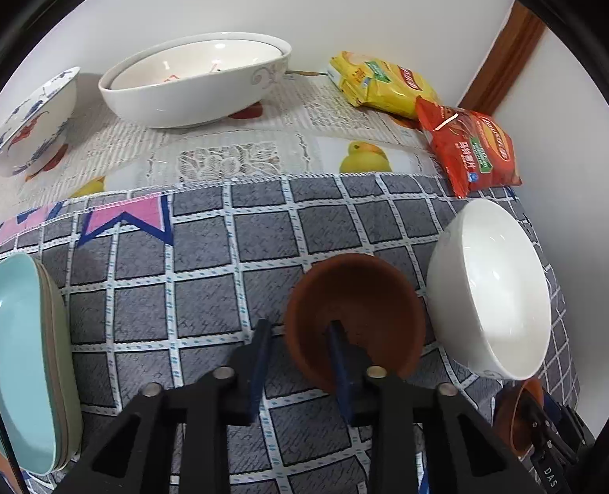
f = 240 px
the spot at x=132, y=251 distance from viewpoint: 12.6 centimetres
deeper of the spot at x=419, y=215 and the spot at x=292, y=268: the spot at x=419, y=215
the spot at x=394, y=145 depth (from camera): 23.4 centimetres
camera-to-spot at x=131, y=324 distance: 10.7 centimetres
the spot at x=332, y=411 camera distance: 10.6 centimetres
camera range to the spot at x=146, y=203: 14.2 centimetres
